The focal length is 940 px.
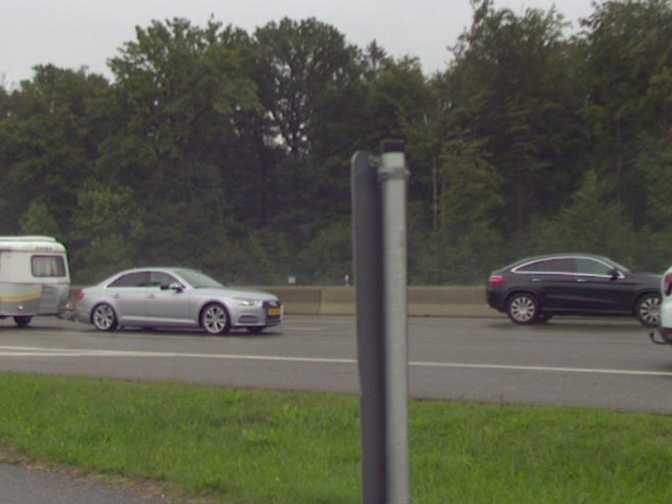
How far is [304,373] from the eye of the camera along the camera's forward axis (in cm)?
1075

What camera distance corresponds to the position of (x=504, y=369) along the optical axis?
11.1 m

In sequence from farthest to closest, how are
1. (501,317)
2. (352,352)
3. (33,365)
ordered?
1. (501,317)
2. (352,352)
3. (33,365)

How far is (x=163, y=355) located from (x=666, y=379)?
6.76m

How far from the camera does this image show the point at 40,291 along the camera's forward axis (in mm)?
21848

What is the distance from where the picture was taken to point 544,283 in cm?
2336

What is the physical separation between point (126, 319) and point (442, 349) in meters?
7.45

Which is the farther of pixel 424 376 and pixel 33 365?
pixel 33 365

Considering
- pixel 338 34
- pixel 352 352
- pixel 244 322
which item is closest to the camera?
pixel 338 34

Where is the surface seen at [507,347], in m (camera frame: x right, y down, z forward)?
(2.64, 1.45, 15.25)

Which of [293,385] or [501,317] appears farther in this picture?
[501,317]

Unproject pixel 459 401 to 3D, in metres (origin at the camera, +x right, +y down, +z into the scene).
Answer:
(1.00, 1.21, 8.00)

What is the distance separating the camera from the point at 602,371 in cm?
1094

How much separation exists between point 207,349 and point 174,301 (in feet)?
13.4

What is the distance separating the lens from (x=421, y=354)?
557 inches

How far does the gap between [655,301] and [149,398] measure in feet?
19.6

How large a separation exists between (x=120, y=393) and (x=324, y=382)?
2131 mm

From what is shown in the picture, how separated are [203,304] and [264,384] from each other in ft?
31.3

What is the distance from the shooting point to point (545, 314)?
76.9 feet

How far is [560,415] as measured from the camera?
24.5ft

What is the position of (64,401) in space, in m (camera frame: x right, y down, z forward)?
(-2.63, 1.41, 8.84)

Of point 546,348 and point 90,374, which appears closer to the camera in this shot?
point 90,374

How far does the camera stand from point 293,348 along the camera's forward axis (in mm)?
15591
